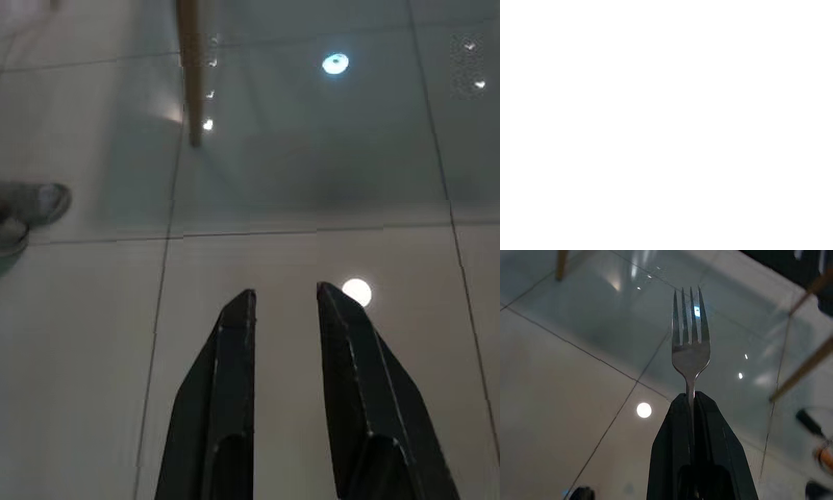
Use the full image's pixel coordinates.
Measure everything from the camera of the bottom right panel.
Say whether the fork at x=690, y=338 sits closer to the lens than the surface at x=779, y=479 does. Yes or no? Answer: Yes
How far does the camera sit from the surface at x=680, y=312, in m? Answer: 0.140 m
From the camera's point of view, which is nearer: the surface at x=681, y=428 or the surface at x=607, y=444? Answer: The surface at x=681, y=428
depth from camera for the surface at x=534, y=273
Give it in m. Answer: 0.912 m
